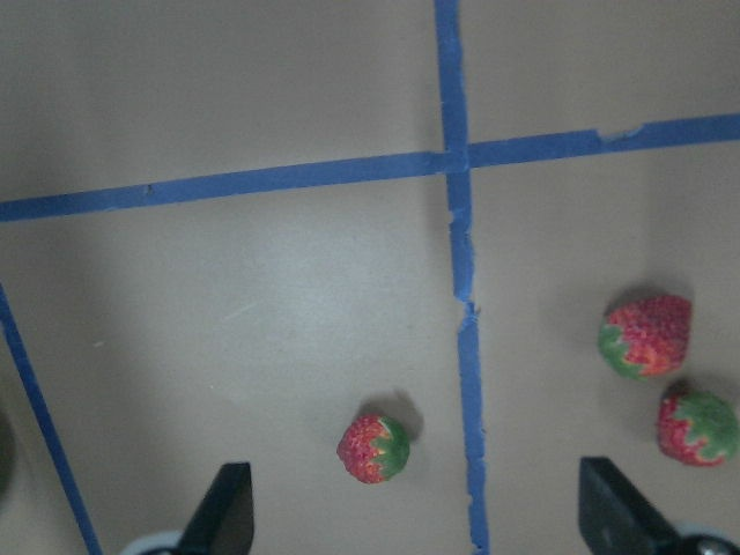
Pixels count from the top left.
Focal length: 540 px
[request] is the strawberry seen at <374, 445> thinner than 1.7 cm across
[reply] no
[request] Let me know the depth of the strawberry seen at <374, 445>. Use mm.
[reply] approximately 244 mm
